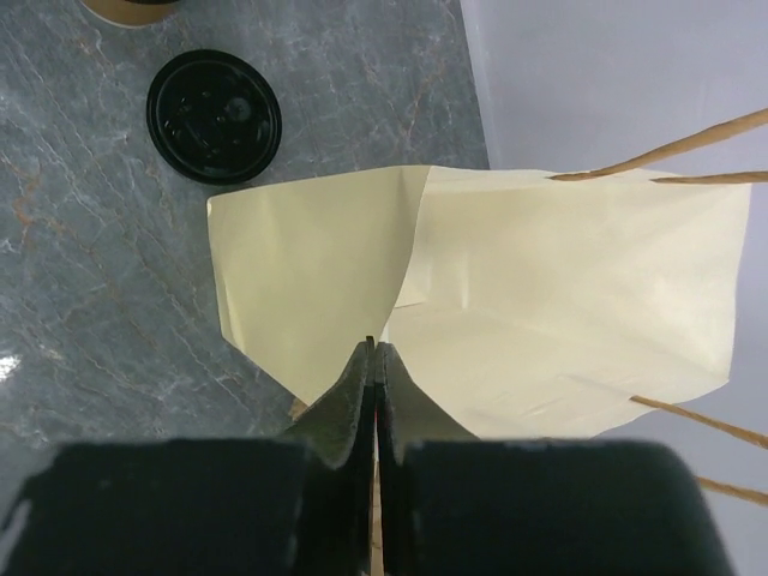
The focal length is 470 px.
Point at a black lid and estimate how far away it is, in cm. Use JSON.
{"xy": [214, 120], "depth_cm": 33.7}
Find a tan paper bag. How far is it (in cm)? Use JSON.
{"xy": [540, 299], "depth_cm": 32.5}
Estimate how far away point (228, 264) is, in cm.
31.5
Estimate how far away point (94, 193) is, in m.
0.317
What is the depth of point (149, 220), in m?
0.338
